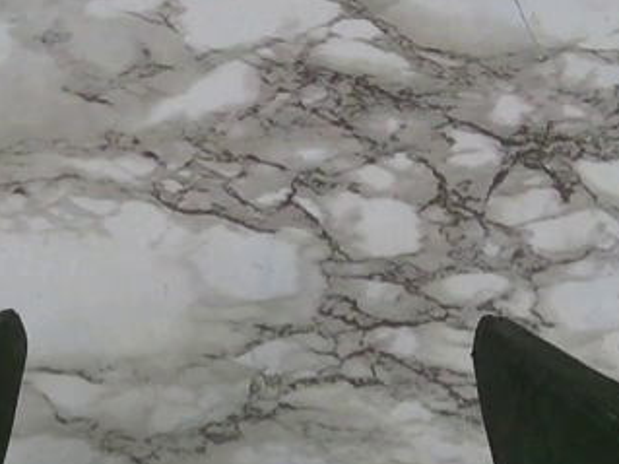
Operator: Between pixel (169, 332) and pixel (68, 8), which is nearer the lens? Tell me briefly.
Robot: Pixel (169, 332).
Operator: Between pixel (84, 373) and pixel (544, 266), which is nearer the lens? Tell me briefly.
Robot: Pixel (84, 373).
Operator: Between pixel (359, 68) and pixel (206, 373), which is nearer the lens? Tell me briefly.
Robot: Pixel (206, 373).
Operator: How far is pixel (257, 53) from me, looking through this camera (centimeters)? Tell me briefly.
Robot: About 26.4 centimeters.
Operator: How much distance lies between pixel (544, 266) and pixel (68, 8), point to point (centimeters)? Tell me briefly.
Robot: It comes to 18.1 centimeters.
